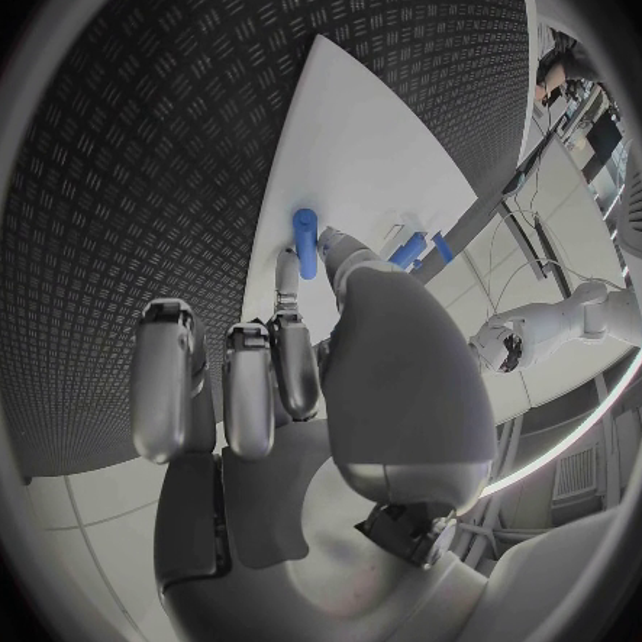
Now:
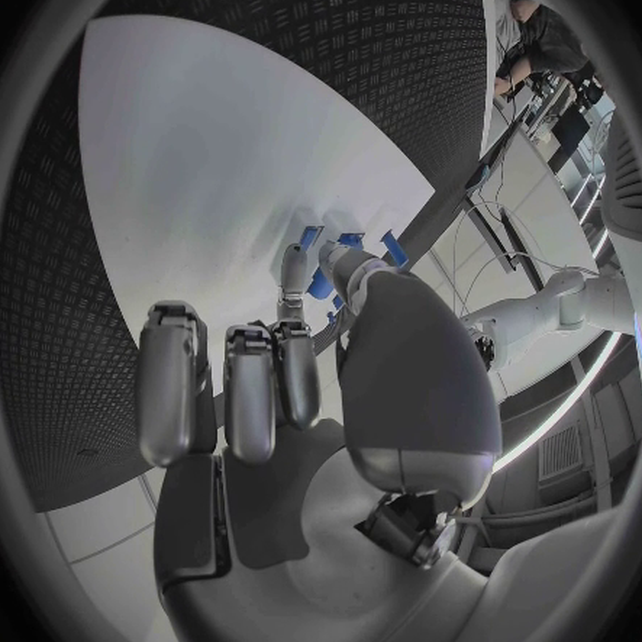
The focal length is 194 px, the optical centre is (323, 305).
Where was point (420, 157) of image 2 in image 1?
[470, 171]
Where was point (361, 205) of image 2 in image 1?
[425, 209]
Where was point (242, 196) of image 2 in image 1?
[363, 196]
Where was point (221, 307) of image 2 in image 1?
[315, 281]
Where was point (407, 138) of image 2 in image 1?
[464, 158]
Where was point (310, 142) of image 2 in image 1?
[409, 164]
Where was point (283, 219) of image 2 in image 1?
[378, 216]
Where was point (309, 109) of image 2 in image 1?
[414, 142]
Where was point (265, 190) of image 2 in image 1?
[376, 194]
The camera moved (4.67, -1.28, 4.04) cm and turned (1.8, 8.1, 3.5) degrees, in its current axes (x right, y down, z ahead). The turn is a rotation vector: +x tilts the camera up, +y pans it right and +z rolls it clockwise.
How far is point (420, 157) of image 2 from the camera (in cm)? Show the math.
In image 1: (470, 171)
Lens distortion: too large to triangulate
Depth by eye: about 17.6 cm
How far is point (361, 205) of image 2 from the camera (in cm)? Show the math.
In image 1: (425, 209)
Lens distortion: too large to triangulate
Depth by eye: about 17.0 cm
